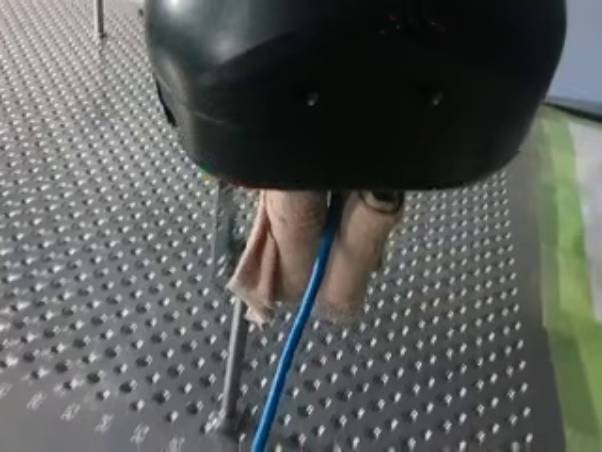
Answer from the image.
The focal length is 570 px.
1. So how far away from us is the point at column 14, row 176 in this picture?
The point at column 14, row 176 sits about 46.5 cm away.
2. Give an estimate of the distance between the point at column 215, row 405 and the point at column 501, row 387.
Roughly 18.3 cm in a straight line.
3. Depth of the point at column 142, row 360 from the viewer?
The camera is 34.0 cm from the point at column 142, row 360.
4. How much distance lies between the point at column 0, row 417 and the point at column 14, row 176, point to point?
The distance is about 23.5 cm.
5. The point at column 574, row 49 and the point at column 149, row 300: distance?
It's about 75.5 cm.
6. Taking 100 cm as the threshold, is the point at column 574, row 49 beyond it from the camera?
No
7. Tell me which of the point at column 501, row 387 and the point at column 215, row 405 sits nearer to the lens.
I'd say the point at column 215, row 405.
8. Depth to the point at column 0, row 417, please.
Maybe 29.3 cm.
